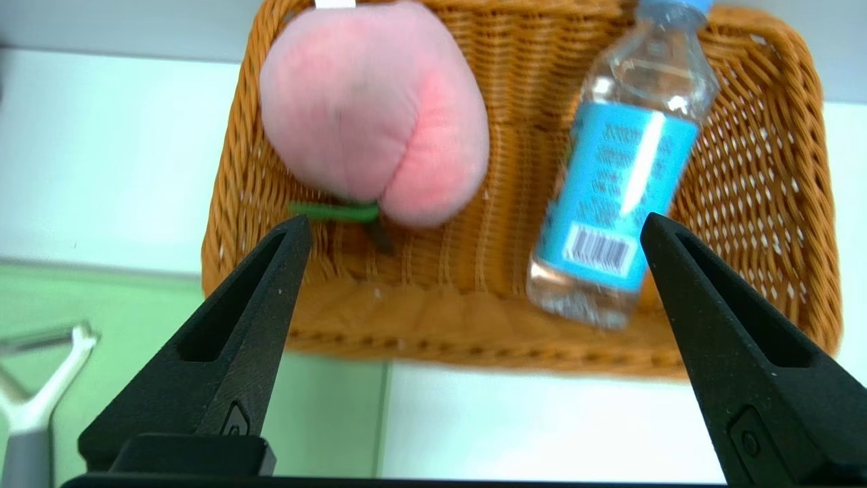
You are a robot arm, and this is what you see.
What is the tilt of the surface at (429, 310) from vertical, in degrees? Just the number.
23
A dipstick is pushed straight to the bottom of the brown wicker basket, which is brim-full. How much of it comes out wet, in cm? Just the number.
7.9
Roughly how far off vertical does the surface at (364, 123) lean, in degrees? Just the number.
60
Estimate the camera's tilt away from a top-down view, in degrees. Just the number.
14
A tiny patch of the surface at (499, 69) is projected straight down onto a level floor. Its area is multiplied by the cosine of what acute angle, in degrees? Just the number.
73
